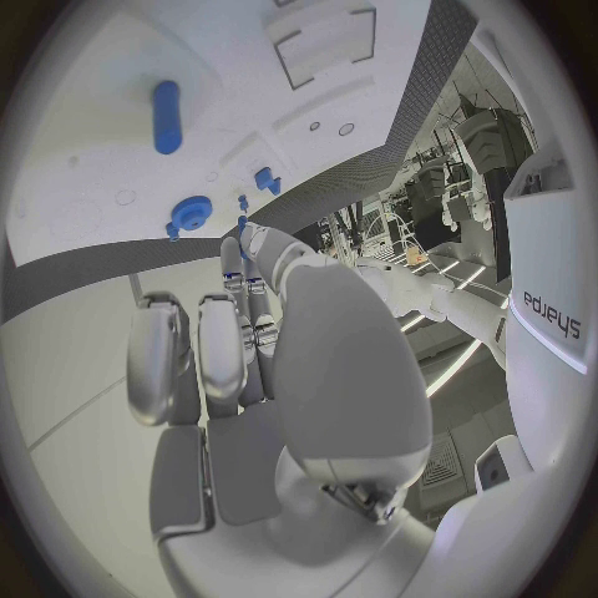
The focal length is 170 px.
closer: the spot at pixel (x=426, y=204) or the spot at pixel (x=269, y=194): the spot at pixel (x=269, y=194)
closer: the spot at pixel (x=248, y=136) or the gear at (x=189, y=211): the spot at pixel (x=248, y=136)
closer: the spot at pixel (x=204, y=152) or the spot at pixel (x=374, y=238): the spot at pixel (x=204, y=152)
the spot at pixel (x=185, y=198) depth value: 179 millimetres
d(the gear at (x=189, y=211), the spot at pixel (x=185, y=198)): 17 millimetres
the spot at pixel (x=270, y=142) z distance from camera: 159 millimetres
